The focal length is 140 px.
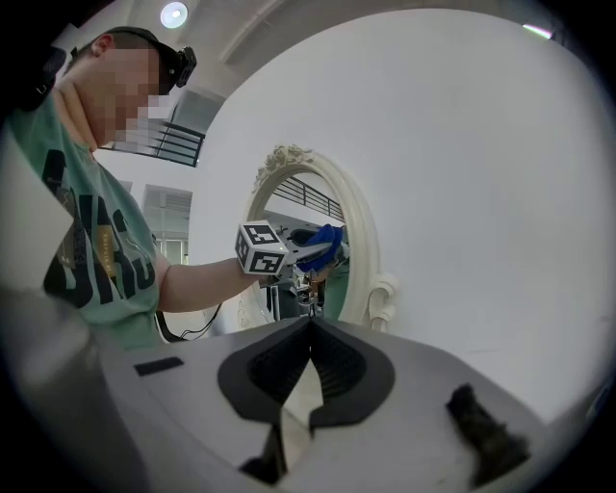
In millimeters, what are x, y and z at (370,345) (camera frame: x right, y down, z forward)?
(31, 52, 64)

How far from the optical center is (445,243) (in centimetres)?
20.4

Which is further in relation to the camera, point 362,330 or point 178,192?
point 178,192

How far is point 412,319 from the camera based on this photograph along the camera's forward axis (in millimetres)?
234

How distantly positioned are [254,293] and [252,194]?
397 millimetres

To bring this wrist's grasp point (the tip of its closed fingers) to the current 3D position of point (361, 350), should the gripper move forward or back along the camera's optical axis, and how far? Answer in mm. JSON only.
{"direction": "back", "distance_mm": 46}

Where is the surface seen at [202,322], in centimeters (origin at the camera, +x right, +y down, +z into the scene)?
(-67.8, 48.0, 73.0)

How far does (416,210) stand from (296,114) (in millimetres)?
544

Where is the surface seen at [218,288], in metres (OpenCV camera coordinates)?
(-0.190, 0.088, 0.267)

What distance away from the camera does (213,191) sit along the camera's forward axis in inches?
39.98

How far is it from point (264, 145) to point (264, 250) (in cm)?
57.5

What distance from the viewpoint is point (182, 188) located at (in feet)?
6.09

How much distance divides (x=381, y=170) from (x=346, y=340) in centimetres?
32.2

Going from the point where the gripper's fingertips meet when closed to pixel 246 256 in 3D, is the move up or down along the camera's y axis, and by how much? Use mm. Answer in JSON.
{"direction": "up", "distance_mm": 35}

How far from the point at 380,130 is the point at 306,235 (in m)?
0.31

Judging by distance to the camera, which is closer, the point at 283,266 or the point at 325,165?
the point at 283,266

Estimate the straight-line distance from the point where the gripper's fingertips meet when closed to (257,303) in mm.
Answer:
516

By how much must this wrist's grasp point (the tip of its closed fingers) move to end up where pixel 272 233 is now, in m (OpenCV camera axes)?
(-0.063, -0.076, 0.158)

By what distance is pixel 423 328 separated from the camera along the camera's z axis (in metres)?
0.22

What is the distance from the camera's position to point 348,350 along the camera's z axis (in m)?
0.07

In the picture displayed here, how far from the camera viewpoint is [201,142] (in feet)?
6.94

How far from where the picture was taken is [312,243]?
32.8 cm

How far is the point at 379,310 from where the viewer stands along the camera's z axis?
0.825 ft

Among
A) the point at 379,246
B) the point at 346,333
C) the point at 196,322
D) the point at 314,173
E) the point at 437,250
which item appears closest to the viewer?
the point at 346,333

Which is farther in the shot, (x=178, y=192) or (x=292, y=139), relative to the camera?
(x=178, y=192)

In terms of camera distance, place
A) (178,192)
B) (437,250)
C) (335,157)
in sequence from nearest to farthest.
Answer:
(437,250)
(335,157)
(178,192)

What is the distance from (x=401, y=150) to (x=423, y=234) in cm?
18.1
